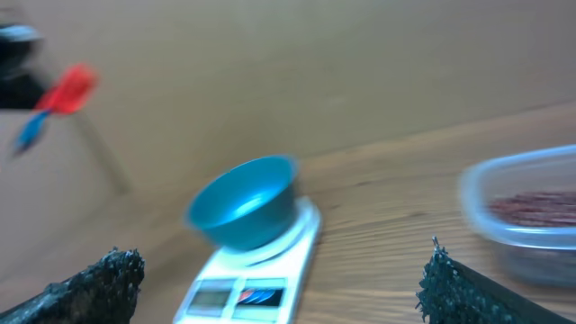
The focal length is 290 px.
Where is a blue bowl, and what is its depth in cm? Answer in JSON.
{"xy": [243, 198], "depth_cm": 48.9}
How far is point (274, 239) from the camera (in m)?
0.378
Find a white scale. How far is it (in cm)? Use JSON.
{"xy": [245, 289], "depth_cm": 35.0}
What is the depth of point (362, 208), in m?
0.435
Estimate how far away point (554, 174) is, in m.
0.279
